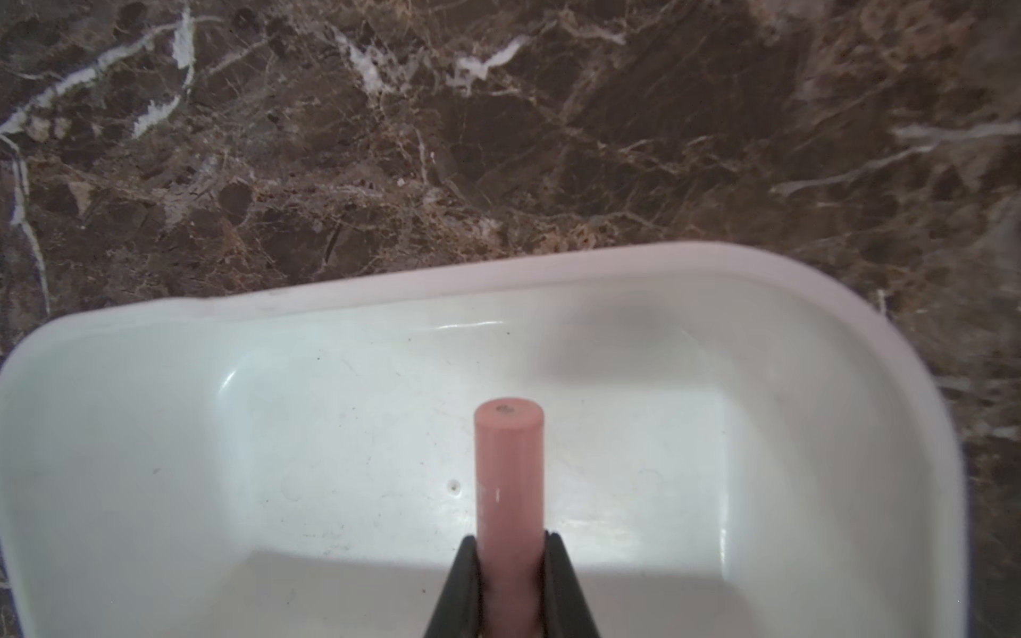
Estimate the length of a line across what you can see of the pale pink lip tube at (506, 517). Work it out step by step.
Actual size ≈ 1.5 cm
Opposite edges: (477, 518), (543, 517)
Size in pixels = √((543 - 477)² + (518 - 517)²) = 66 px
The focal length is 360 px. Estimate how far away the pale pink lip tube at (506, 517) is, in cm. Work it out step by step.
Distance = focal length · actual size / size in pixels = 360 · 1.5 / 66 = 8.2 cm
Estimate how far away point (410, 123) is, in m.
0.14
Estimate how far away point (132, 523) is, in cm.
13.5
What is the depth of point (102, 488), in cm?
12.7
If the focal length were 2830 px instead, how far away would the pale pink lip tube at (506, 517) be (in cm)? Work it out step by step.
Distance = focal length · actual size / size in pixels = 2830 · 1.5 / 66 = 64.3 cm
